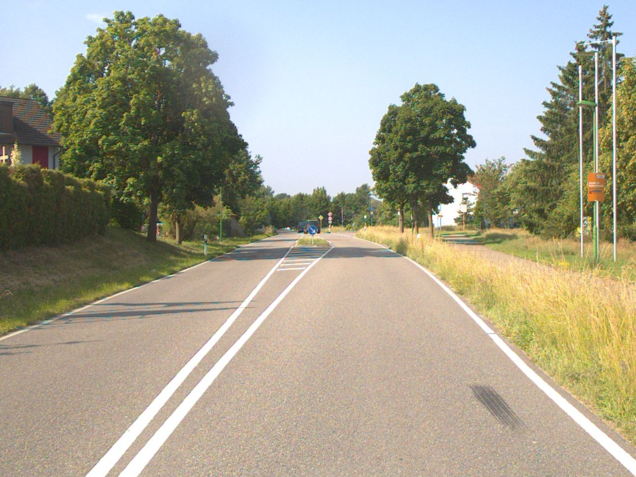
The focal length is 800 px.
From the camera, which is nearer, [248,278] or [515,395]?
[515,395]

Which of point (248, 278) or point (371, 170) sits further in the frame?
point (371, 170)

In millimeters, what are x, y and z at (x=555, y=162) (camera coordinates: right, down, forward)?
(18895, -5793, 62734)

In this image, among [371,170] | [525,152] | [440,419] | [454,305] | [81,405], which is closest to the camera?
[440,419]

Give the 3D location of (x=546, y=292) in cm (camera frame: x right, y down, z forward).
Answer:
(291, 65, 1004)

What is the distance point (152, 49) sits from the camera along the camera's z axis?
36.0 m

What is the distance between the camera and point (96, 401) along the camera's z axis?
7.00 m

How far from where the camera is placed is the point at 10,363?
30.5 feet

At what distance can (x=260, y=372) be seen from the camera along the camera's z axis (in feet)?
27.0

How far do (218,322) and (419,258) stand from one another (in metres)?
21.5

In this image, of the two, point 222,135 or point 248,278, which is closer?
point 248,278

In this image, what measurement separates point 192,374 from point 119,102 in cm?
2854

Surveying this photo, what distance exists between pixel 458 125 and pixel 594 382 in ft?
151

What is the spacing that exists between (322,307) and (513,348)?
5.14 metres

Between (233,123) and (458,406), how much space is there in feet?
128

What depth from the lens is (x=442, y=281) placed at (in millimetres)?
21685

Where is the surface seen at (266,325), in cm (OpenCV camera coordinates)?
(-77, 123, 1197)

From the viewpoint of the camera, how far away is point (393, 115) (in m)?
52.3

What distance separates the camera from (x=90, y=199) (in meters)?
29.5

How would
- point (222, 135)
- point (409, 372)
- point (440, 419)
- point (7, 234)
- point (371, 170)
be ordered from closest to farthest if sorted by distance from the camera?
point (440, 419)
point (409, 372)
point (7, 234)
point (222, 135)
point (371, 170)

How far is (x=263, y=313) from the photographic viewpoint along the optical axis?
1343 cm

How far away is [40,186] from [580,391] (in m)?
19.0

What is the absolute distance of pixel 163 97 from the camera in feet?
124
